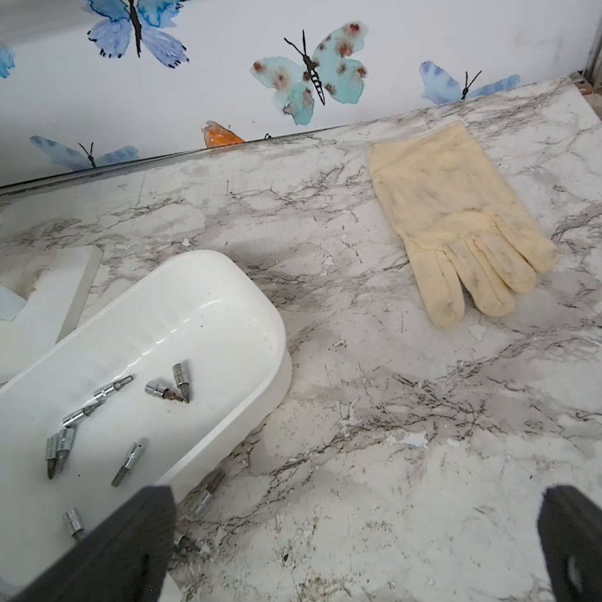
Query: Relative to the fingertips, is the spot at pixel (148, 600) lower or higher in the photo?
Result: lower
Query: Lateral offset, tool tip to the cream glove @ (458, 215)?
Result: 112 mm to the right
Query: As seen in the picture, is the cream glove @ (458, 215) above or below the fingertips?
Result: above
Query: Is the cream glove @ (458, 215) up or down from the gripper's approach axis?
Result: down
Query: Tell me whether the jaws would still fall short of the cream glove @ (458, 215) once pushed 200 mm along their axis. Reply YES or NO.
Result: YES
